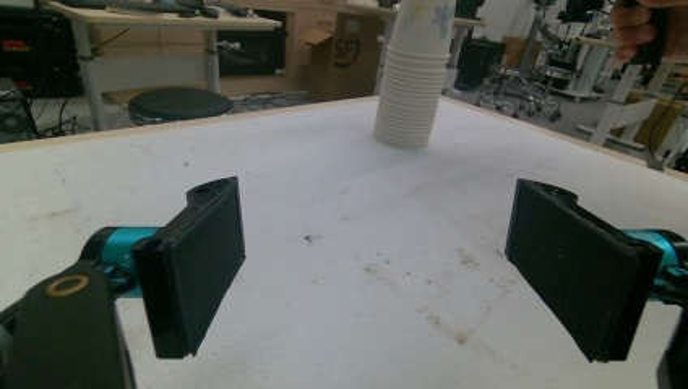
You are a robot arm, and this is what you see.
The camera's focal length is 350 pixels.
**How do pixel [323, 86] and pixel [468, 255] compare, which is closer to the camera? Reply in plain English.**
Of the two, pixel [323, 86] and pixel [468, 255], the one nearest the camera is pixel [468, 255].

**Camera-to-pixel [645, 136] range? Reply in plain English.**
Looking through the camera, pixel [645, 136] is about 2.792 metres away.

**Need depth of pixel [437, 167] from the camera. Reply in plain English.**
The camera is separated from pixel [437, 167] by 0.395 metres.

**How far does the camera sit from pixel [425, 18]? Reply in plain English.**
Pixel [425, 18] sits 0.365 metres from the camera.

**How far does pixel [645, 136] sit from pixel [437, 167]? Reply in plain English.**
The distance separating pixel [437, 167] and pixel [645, 136] is roughly 3.350 metres.

